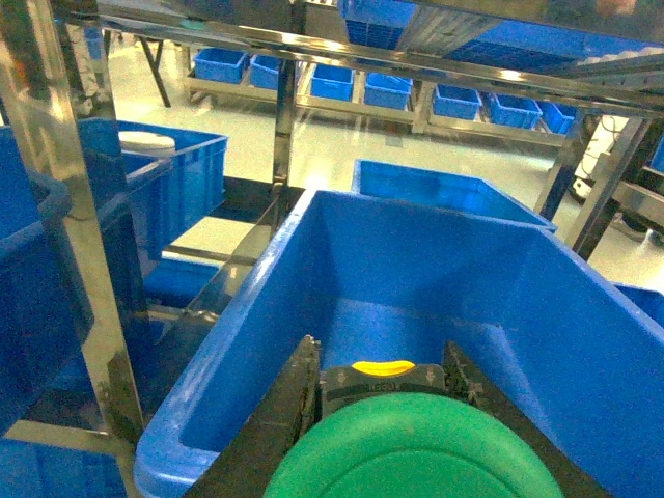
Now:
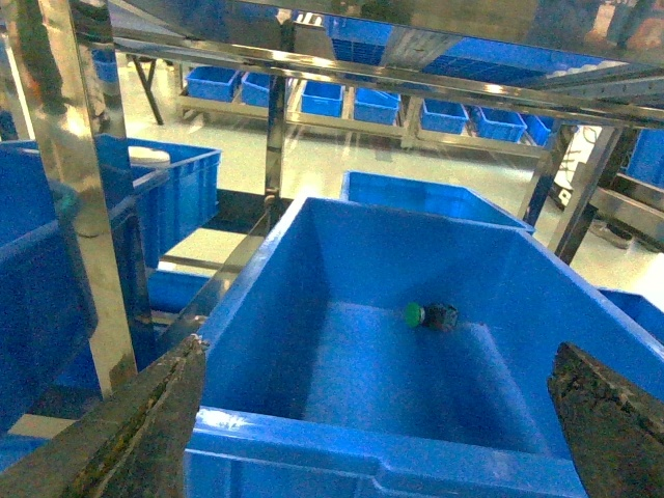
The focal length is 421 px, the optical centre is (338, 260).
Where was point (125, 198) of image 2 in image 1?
[116, 195]
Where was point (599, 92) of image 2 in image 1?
[640, 83]
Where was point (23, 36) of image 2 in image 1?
out of view
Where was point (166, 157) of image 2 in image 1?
[171, 143]
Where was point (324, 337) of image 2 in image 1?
[332, 338]
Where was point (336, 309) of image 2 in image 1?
[346, 308]
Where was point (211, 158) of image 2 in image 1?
[217, 144]
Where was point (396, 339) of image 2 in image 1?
[408, 341]
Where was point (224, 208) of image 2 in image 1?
[231, 196]
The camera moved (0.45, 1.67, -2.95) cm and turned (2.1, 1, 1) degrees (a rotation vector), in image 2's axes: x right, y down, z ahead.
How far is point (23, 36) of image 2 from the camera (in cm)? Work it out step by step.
Match in image 1: out of view, so can't triangulate
Depth ≈ 22.1 cm
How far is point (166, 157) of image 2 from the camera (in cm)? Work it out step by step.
Match in image 1: (171, 143)
Lens distortion: small
Without the rotation = (171, 143) rotated by (-2.1, -1, -1) degrees = (162, 162)
Shift in y = 162 - 157 = 5 px, too small to triangulate
Depth ≈ 100.7 cm
